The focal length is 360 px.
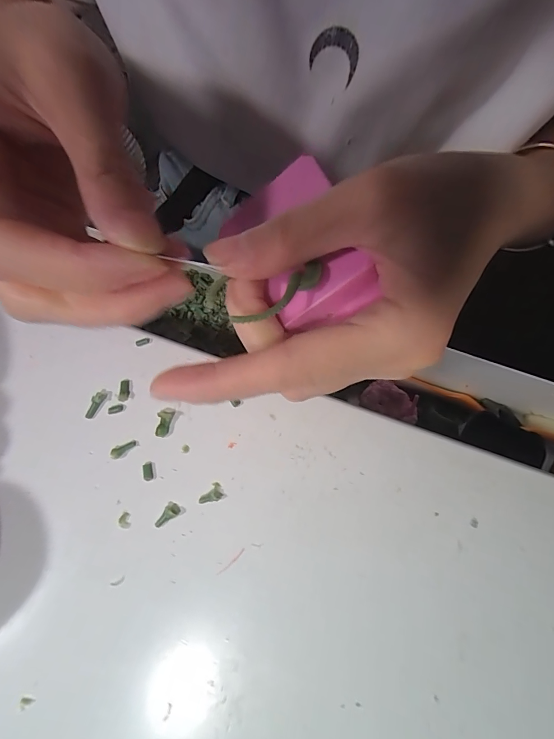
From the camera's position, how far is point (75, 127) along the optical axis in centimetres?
10.2

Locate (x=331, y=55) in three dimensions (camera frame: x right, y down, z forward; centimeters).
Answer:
(2.5, -14.5, 16.7)

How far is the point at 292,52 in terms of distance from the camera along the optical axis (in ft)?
0.557

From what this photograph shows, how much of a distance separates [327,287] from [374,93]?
11.2 cm

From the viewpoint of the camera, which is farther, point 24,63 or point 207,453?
point 207,453

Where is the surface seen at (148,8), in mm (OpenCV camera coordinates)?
(-64, -179, 179)

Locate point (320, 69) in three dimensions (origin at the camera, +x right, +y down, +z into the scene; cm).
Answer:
(2.1, -14.3, 17.2)

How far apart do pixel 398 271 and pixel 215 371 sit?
0.062 metres

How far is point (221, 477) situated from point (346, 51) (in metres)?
0.201

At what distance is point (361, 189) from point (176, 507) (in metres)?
0.145

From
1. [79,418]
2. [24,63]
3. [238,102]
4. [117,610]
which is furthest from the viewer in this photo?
[238,102]

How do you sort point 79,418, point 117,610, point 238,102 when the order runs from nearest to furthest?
1. point 117,610
2. point 79,418
3. point 238,102

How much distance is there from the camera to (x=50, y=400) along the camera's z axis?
17.6 centimetres

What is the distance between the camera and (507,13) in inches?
5.51

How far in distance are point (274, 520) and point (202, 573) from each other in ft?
0.123

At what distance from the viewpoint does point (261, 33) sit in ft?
0.523

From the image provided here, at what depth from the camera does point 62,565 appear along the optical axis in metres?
0.152

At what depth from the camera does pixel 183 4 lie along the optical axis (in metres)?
0.168

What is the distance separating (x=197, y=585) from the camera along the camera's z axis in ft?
0.506

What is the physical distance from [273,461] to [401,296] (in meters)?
0.099

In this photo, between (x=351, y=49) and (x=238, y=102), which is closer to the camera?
(x=351, y=49)

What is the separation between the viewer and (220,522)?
16.0cm

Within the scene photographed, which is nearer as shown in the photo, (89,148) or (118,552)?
(89,148)
